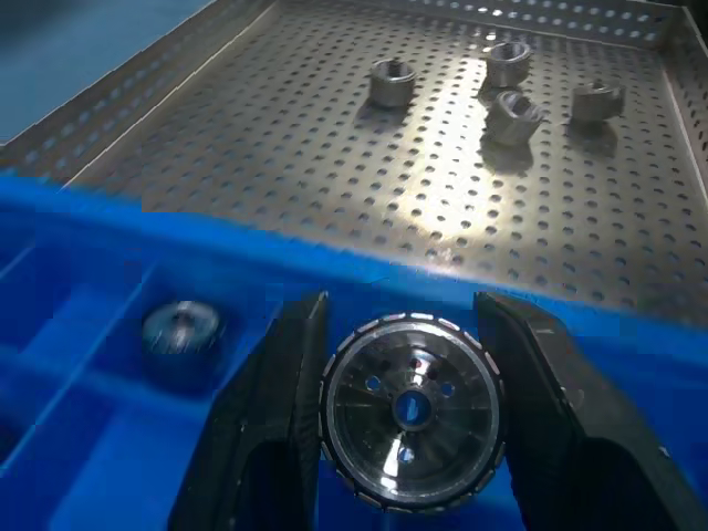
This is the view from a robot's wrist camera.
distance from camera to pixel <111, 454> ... 16 centimeters
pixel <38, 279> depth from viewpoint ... 19 centimeters
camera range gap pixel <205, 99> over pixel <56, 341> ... 17 centimeters
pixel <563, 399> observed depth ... 6 centimeters
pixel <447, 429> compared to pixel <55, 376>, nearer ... pixel <447, 429>
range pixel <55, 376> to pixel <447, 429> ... 14 centimeters
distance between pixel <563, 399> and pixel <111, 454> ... 17 centimeters
